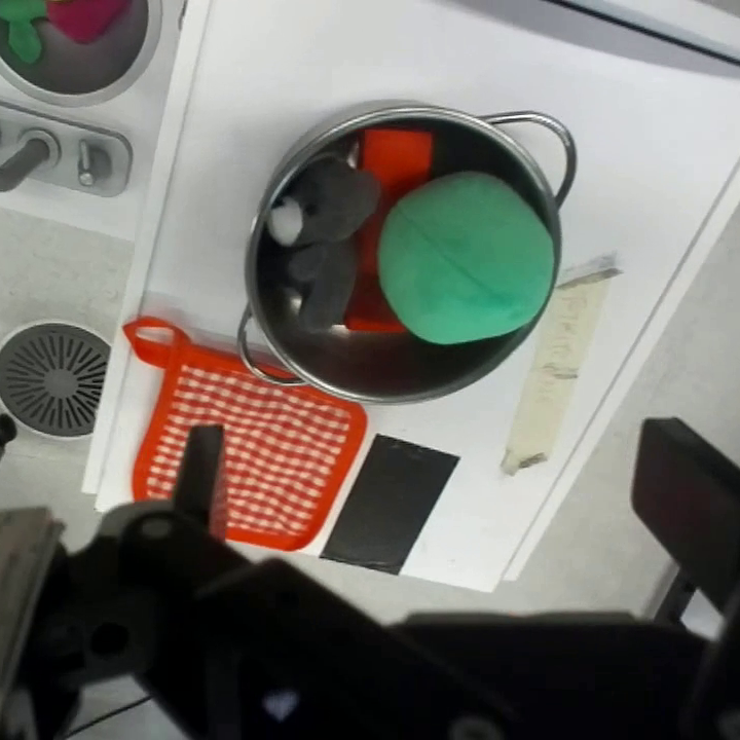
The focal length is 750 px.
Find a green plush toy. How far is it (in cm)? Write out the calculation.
Position in the image: (467, 258)
Endpoints: (386, 299), (542, 222)
Size in pixels = √((542 - 386)² + (299 - 222)²) = 174 px
Actual size ≈ 6.3 cm
Depth = focal length × actual size / size in pixels = 750 × 6.3 / 174 = 27.2 cm
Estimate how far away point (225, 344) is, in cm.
36.4
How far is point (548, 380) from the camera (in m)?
0.373
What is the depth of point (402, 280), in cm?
28.4
